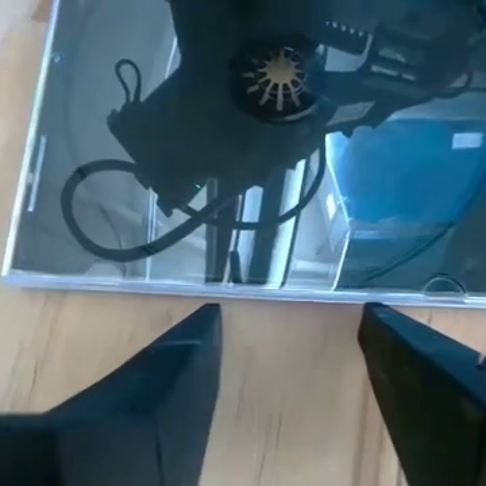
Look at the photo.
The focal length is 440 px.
Tell me how to nudge the arm so it's aiming right at the case at (288, 161). I need it in centimeters. Count right and up as positive.
Answer:
(0, 4)
